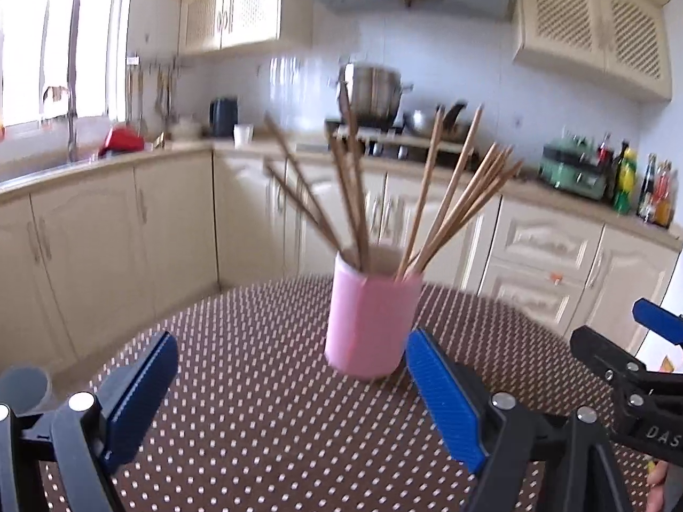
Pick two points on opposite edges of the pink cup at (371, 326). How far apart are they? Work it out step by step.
True size: about 12.8 cm
Endpoints: (365, 380), (382, 247)
Size in pixels = sqrt((382 - 365)^2 + (380 - 247)^2) = 134 px
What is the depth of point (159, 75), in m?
1.641
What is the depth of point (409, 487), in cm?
17.6
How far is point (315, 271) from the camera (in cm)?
137.0
